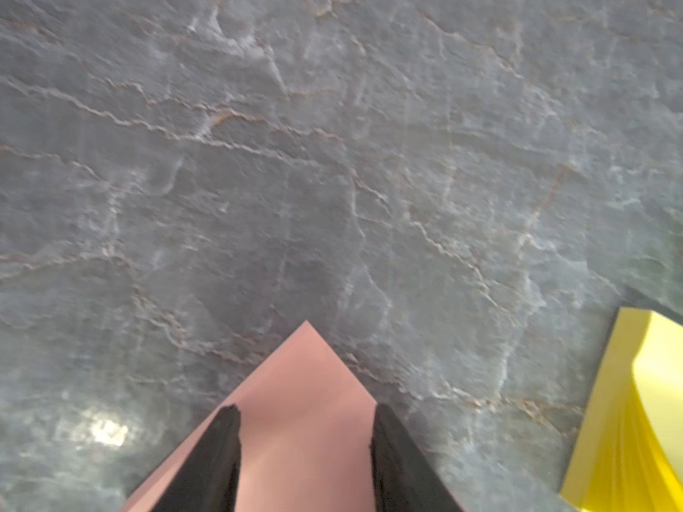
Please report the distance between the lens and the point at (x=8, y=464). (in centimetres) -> Close to 8.3 cm.
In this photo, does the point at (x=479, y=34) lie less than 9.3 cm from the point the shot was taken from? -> no
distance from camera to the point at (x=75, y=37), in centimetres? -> 8.3 cm, roughly.
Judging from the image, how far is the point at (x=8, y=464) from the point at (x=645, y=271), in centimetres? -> Straight line: 23.9 cm.
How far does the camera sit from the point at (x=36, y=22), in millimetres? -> Maybe 80 mm.
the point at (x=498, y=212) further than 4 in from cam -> yes
